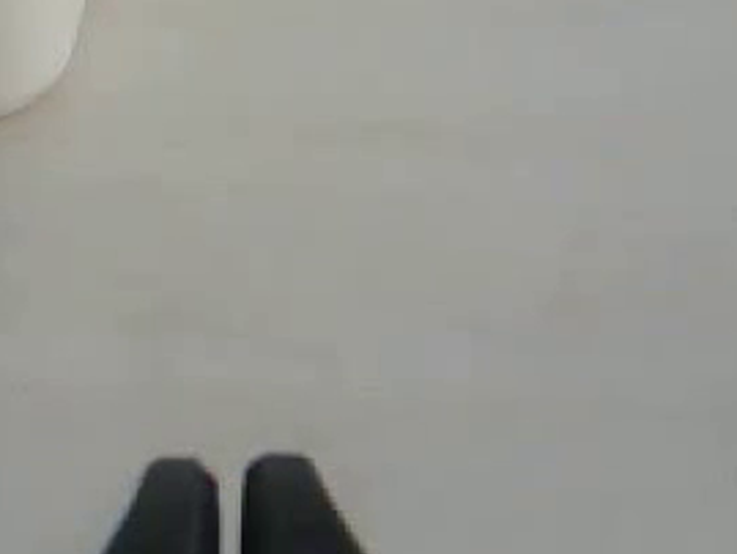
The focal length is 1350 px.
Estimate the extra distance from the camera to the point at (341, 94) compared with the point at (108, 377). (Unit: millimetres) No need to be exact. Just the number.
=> 118
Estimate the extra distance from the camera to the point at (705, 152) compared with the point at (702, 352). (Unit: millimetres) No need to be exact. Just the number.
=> 78
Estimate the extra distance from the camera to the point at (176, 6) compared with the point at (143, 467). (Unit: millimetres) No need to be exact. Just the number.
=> 189
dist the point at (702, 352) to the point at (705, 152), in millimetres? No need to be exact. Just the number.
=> 103
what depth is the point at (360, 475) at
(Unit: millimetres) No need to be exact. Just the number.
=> 351
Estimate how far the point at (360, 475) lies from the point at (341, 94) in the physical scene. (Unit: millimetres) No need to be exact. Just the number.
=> 183
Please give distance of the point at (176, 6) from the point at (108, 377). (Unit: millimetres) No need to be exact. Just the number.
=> 214
